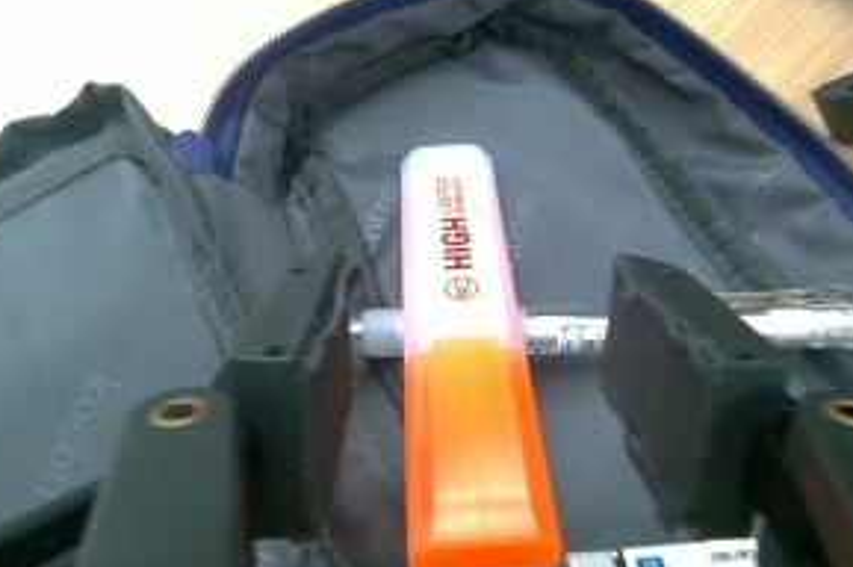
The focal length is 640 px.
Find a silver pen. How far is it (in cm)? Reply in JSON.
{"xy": [819, 317], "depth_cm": 15.1}
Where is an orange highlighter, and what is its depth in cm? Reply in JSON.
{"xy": [479, 515], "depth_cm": 10.0}
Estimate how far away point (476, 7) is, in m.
0.185
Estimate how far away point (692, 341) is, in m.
0.081
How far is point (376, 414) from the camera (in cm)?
15.7
